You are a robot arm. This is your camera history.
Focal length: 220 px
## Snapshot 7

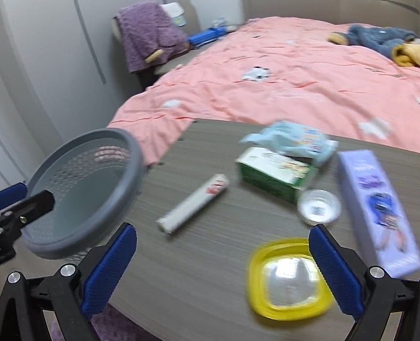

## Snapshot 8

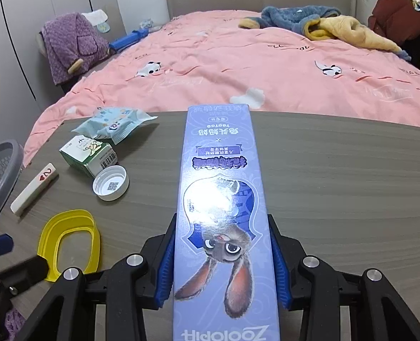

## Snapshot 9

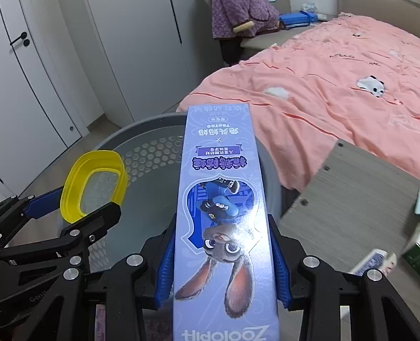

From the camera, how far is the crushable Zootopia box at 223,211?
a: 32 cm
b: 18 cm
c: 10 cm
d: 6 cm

c

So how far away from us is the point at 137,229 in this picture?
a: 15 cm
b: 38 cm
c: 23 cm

b

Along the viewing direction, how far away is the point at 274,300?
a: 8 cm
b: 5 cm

a

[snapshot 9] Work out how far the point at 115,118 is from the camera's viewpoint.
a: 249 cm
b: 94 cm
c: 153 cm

c

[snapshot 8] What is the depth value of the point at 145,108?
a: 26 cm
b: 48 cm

b

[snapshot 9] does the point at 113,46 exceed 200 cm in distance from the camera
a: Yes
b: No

b

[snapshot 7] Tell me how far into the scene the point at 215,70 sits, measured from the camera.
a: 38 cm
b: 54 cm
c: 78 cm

c

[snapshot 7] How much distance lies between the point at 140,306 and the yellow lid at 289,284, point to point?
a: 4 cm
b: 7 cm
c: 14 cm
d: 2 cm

c

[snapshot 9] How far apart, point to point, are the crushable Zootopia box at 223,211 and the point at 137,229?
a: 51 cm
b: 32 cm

b

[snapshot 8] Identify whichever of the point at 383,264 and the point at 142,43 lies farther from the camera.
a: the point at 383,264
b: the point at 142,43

b

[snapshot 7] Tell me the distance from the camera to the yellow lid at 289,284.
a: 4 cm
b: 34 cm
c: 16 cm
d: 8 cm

c

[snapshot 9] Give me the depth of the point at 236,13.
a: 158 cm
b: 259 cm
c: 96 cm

c

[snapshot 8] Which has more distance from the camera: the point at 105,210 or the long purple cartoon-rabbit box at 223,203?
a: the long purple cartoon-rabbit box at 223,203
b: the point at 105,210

b

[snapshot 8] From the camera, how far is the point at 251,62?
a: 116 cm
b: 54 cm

b

